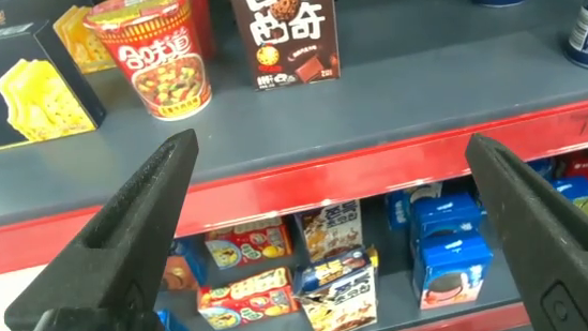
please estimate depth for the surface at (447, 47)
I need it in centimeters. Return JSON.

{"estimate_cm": 38}

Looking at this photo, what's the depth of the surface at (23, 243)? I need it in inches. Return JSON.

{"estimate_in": 11}

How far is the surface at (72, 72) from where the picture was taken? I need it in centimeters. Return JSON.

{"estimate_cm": 33}

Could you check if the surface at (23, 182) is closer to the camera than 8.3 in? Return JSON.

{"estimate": false}

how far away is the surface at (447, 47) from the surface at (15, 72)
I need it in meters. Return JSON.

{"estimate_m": 0.42}

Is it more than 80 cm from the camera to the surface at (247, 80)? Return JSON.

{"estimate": false}

